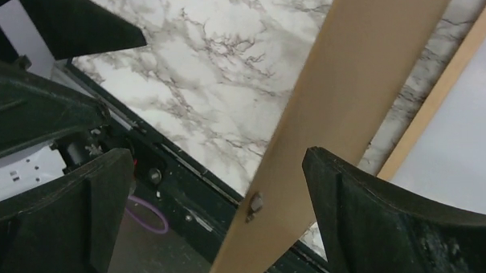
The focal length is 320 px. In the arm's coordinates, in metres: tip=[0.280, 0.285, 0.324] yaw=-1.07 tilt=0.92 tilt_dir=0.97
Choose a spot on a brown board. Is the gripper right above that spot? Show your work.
Brown board: at (422, 120)
Where the gripper would land: (346, 109)
Error right in the picture ≈ 0.087 m
Error up in the picture ≈ -0.010 m
Picture right, in the arm's axes = (cos(yaw), sin(yaw)) = (cos(-1.07), sin(-1.07)) = (0.480, -0.877)
Picture up, in the arm's axes = (-sin(yaw), cos(yaw)) = (0.877, 0.480)
Move = error right × picture right + error up × picture up = 0.087 × (0.480, -0.877) + (-0.010) × (0.877, 0.480) = (0.033, -0.081) m
Goal = tip + move = (0.280, 0.285) + (0.033, -0.081) = (0.313, 0.204) m
Length of the move = √(0.033² + (-0.081)²) = 0.087 m
Lined up (within 0.02 m)? 0.087 ≥ 0.02, so no
